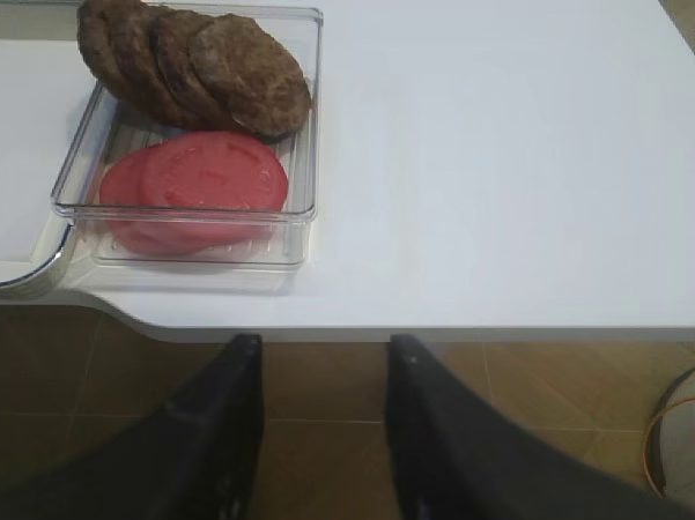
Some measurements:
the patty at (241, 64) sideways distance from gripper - 5.3 centimetres to the left.
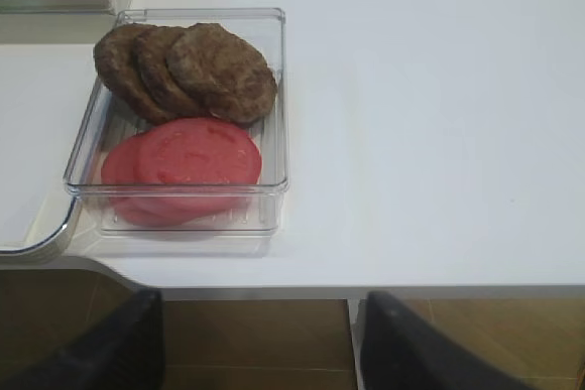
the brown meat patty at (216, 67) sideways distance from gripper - 3.3 centimetres to the left.
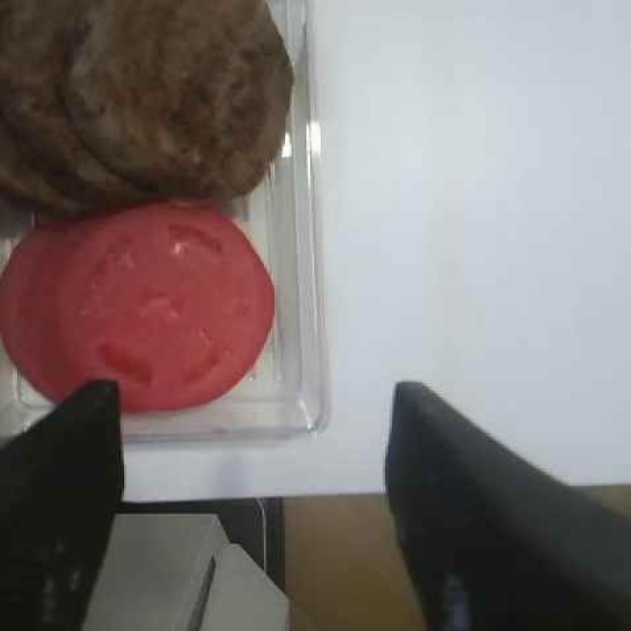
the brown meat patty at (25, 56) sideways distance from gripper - 7.2 centimetres to the left.
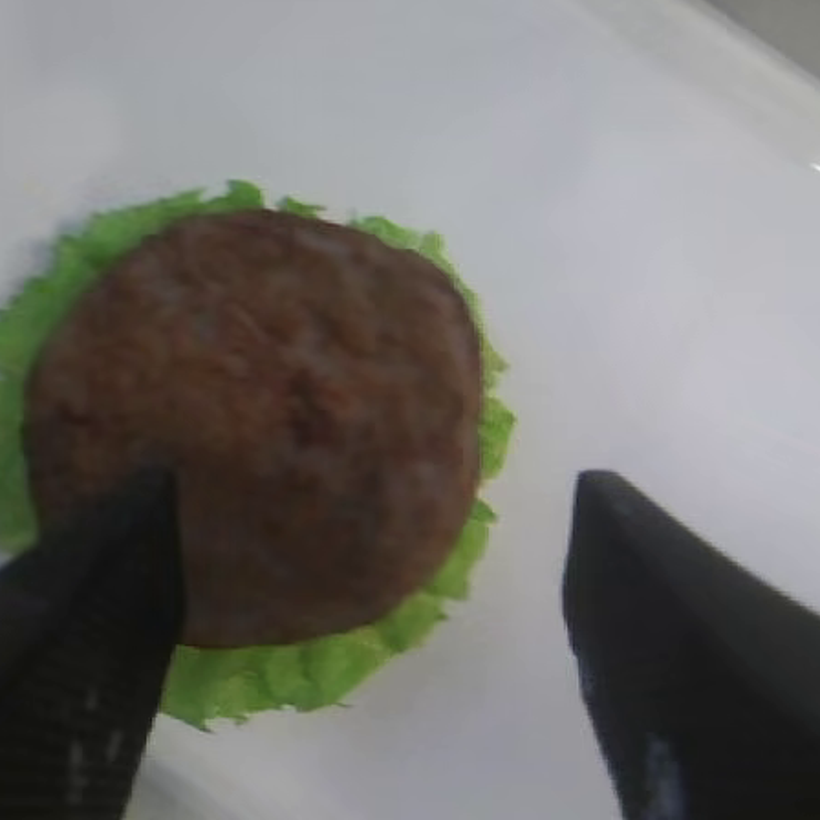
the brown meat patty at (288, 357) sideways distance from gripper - 1.7 centimetres to the left.
